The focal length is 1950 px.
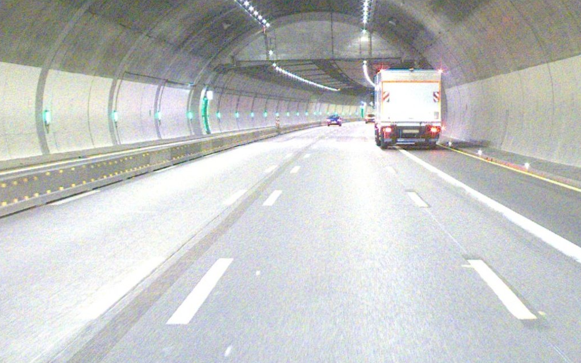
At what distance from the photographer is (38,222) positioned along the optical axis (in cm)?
2701

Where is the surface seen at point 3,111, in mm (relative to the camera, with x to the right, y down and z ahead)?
(-8333, -2031, 56907)

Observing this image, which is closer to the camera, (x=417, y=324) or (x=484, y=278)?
(x=417, y=324)

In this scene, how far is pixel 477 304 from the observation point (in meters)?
15.8

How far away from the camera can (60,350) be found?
12.7 metres

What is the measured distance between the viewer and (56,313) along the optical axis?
15097 mm

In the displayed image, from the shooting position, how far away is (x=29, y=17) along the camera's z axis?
55958mm

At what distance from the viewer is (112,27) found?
71.9 metres

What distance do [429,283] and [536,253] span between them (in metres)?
4.12

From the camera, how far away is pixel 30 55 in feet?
196

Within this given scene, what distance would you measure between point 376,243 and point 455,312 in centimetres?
808

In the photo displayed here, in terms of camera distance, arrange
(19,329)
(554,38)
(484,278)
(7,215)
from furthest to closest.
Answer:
(554,38) > (7,215) > (484,278) > (19,329)

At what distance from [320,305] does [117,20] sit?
57.6 m

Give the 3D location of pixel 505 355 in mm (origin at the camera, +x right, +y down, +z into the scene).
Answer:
(1383, 1117, 12525)

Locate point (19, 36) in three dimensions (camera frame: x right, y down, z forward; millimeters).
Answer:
(-7833, -4169, 56415)

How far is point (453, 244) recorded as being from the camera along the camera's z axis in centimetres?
2306

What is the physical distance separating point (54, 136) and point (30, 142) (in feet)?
15.6

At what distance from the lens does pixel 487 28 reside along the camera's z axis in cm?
7822

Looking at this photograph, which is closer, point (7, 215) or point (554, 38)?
point (7, 215)

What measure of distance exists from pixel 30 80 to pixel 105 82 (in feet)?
58.0

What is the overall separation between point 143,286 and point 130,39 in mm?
62547

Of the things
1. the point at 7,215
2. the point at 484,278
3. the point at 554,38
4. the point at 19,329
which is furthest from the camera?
the point at 554,38
